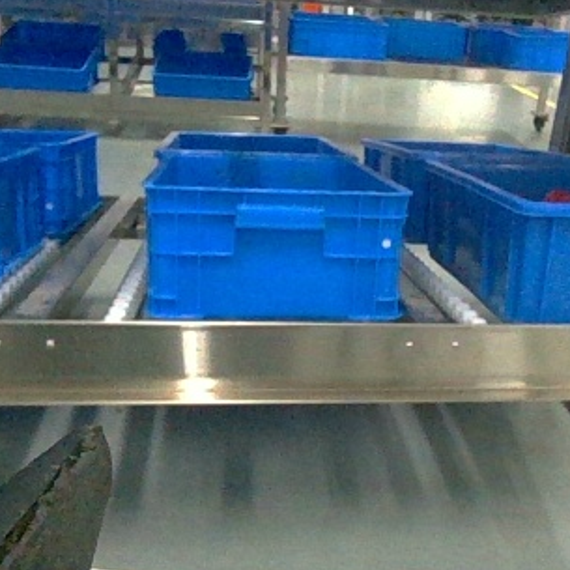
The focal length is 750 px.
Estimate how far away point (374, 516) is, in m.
1.158
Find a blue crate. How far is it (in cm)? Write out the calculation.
Position in the image: (260, 236)
Endpoints: (148, 235), (400, 237)
Span in pixels = sqrt((400 - 148)^2 + (237 - 235)^2) = 252 px
True span ≈ 30.8 cm
Depth = focal length * true span / span in pixels = 750 * 30.8 / 252 = 91.7 cm
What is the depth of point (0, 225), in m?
1.074
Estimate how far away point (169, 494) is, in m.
1.177
